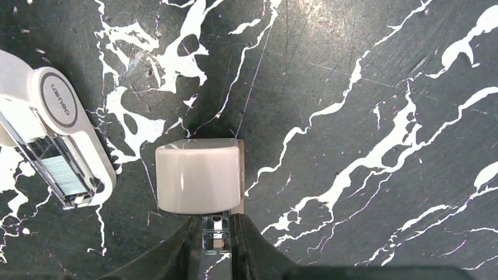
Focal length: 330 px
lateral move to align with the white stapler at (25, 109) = 7cm left
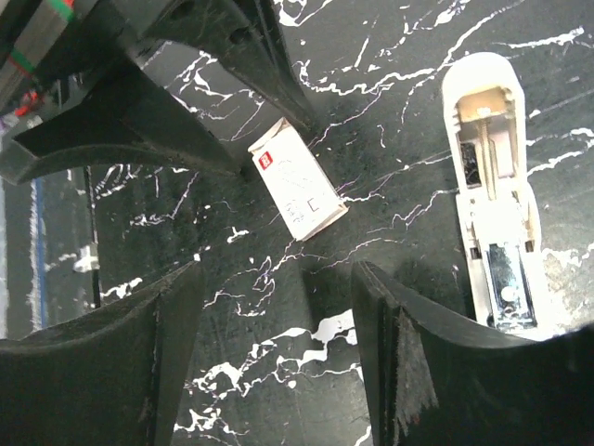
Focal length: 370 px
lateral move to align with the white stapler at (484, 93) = 6cm right
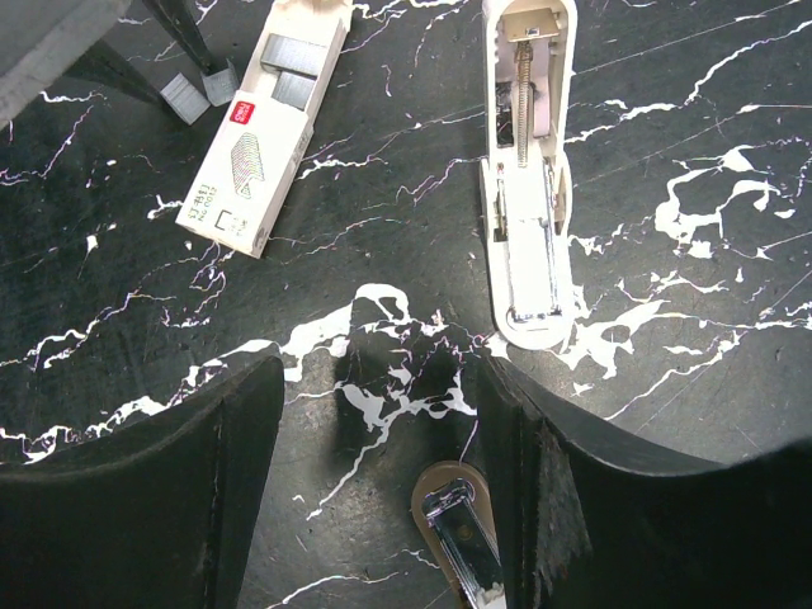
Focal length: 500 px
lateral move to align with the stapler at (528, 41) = 4cm right
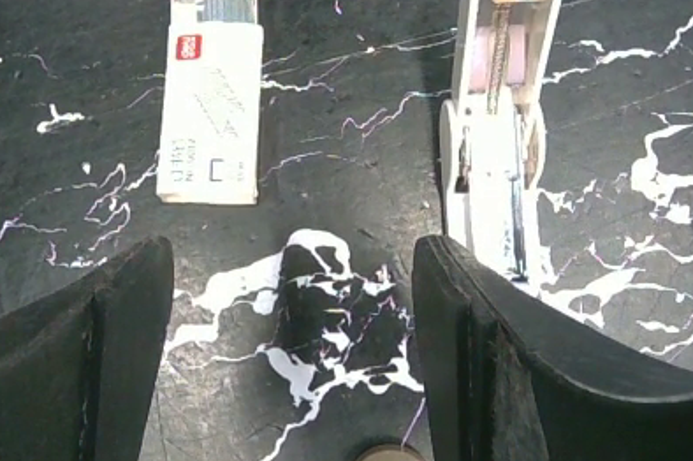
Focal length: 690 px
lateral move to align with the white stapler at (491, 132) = 6cm right
